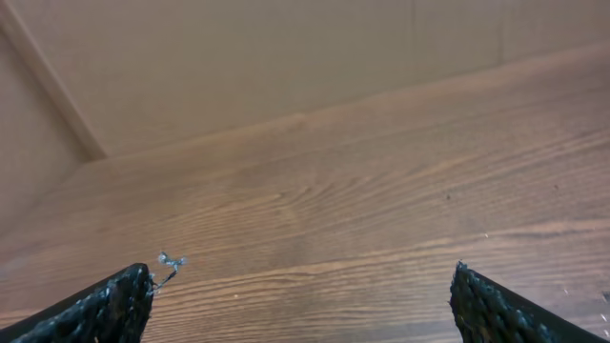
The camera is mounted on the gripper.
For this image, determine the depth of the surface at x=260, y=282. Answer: about 29.5 centimeters
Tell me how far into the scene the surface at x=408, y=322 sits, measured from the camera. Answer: about 23.0 centimeters
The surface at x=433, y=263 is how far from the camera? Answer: about 26.5 centimeters
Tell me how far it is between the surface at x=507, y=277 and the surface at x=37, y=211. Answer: about 71.2 centimeters
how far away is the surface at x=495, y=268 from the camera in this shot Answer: about 24.7 centimeters
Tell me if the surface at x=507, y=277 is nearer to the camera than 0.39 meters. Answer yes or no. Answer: yes
